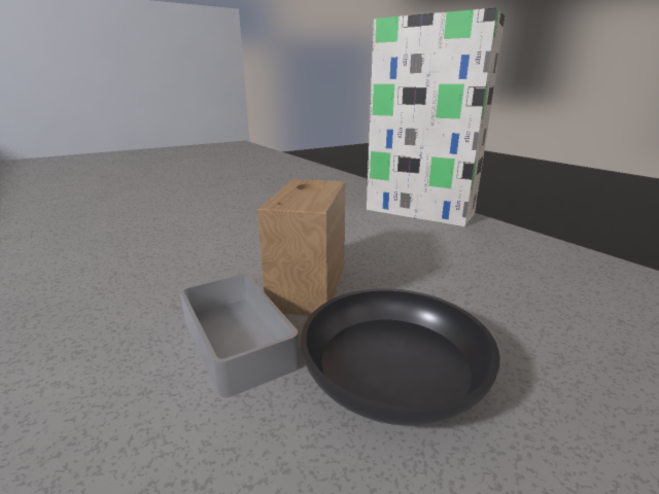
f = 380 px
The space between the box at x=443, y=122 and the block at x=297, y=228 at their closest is 158 millimetres.
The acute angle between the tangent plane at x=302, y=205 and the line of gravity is 90°.
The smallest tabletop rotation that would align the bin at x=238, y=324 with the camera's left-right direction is 59°.
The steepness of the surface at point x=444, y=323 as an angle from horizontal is 56°.
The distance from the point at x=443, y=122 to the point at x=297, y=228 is 250 millimetres.
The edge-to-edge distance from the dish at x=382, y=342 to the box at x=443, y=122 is 210 millimetres.
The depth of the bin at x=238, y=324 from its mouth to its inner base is 21 millimetres.
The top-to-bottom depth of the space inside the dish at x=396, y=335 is 18 millimetres.
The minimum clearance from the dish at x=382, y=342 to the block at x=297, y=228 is 13 millimetres.
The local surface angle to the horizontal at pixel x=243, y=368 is 90°.
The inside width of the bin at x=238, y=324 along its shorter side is 43 millimetres.
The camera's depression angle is 23°.
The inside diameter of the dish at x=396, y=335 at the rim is 101 millimetres.
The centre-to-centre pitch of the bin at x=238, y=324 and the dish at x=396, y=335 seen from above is 101 millimetres.
